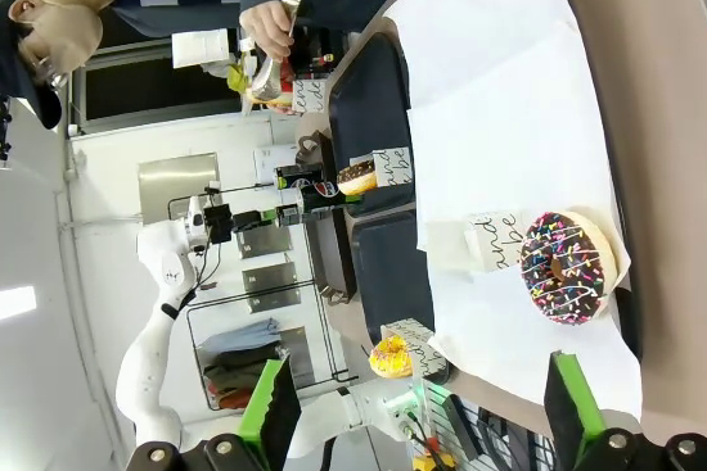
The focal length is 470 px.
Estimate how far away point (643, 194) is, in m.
0.315
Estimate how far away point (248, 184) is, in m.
4.369
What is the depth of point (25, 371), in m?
2.455
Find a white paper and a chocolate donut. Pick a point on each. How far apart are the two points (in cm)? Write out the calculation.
White paper: pixel (193, 48), depth ≈ 284.9 cm
Chocolate donut: pixel (567, 259), depth ≈ 34.4 cm
Difference across the image ≈ 207.8 cm
Depth difference = 284.9 - 34.4 = 250.5 cm
Total distance = sqrt(difference across the image^2 + depth difference^2) = sqrt(207.8^2 + 250.5^2) = 325.5 cm
